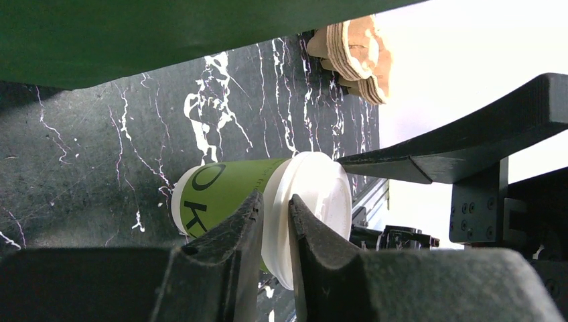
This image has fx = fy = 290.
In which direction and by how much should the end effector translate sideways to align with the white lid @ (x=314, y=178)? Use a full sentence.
Measured sideways from the fingers, the position of the white lid @ (x=314, y=178) is 0.023 m to the right.
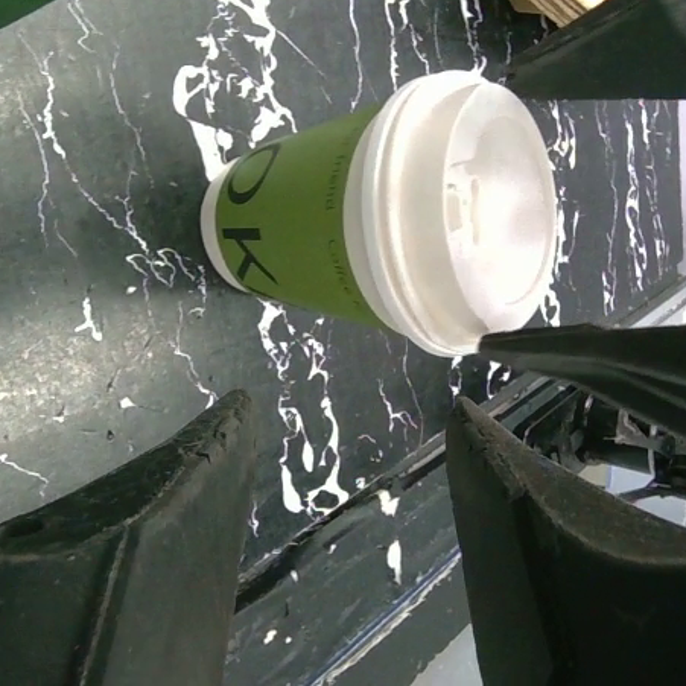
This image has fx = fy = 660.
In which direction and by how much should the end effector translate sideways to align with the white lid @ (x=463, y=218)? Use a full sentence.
Measured sideways from the fingers, the position of the white lid @ (x=463, y=218) is 0.031 m to the right.
